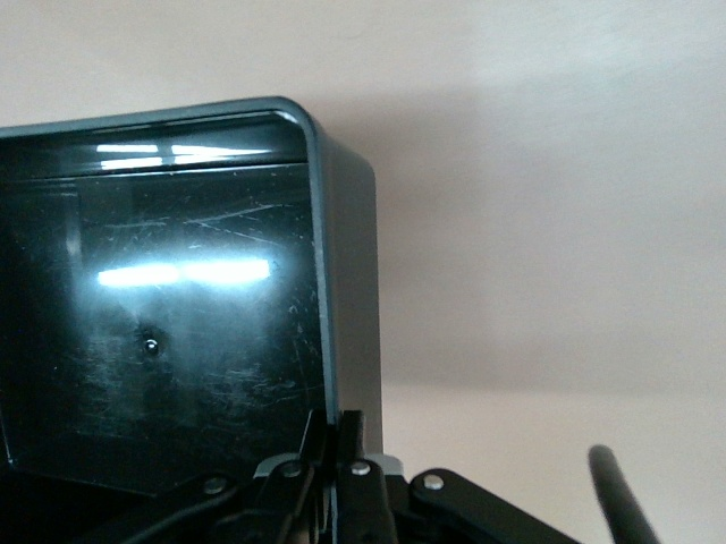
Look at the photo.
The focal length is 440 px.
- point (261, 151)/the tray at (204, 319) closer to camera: point (261, 151)
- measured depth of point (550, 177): 33cm
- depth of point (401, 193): 36cm
